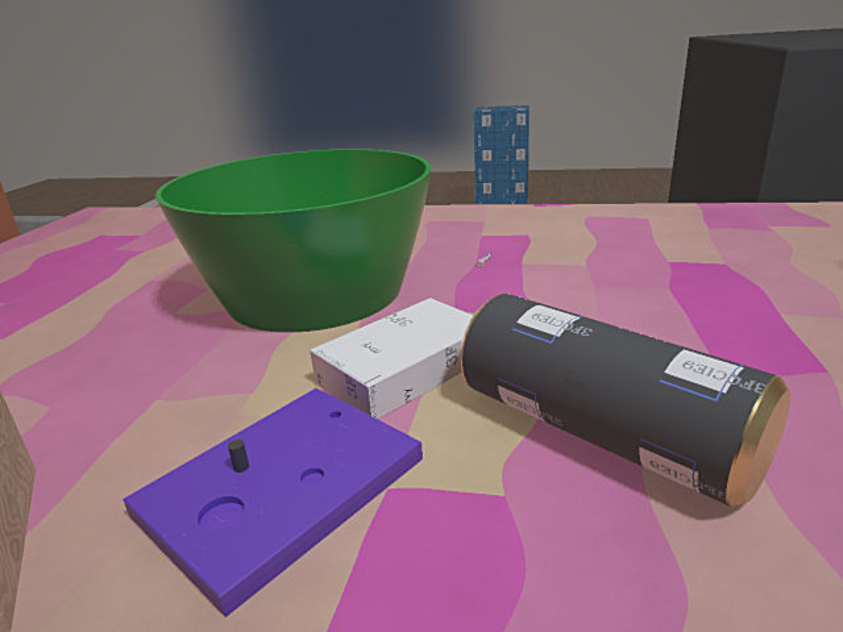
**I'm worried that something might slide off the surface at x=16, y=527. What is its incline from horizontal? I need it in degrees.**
~90°

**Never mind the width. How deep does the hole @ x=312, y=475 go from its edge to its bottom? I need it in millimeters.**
~3 millimeters

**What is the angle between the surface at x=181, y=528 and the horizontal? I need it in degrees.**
~0°

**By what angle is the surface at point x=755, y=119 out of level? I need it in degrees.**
~90°

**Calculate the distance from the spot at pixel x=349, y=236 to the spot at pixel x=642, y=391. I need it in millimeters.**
~190 millimeters

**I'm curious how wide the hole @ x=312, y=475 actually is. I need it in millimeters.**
~10 millimeters

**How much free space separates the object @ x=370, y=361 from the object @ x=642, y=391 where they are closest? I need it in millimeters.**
~16 millimeters

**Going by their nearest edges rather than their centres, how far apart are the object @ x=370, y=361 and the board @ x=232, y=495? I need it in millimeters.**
~5 millimeters

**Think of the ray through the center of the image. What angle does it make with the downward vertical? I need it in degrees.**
~64°

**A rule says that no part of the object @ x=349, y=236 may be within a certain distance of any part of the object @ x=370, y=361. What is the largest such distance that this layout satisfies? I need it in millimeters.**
~35 millimeters

